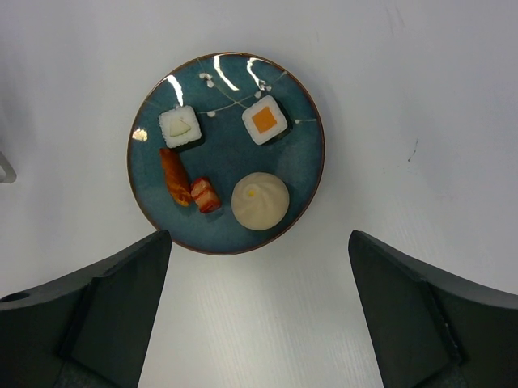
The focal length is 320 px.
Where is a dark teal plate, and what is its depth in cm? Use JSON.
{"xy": [229, 155], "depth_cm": 35.0}
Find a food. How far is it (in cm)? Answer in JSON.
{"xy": [260, 196], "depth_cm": 29.9}
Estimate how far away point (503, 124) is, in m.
0.31
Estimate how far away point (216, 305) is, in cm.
35.0
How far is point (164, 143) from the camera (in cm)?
35.4
